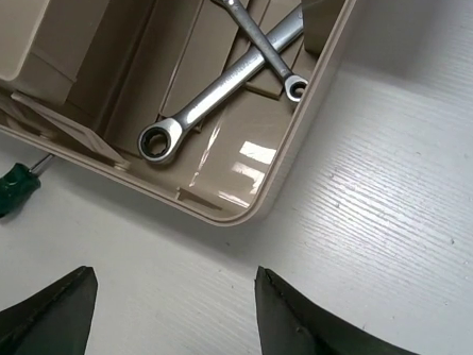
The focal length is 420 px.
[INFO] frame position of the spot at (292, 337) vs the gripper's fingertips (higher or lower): lower
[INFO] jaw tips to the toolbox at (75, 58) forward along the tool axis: 16 cm
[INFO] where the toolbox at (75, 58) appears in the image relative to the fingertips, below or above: above
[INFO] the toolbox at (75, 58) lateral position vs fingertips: 7 cm to the left
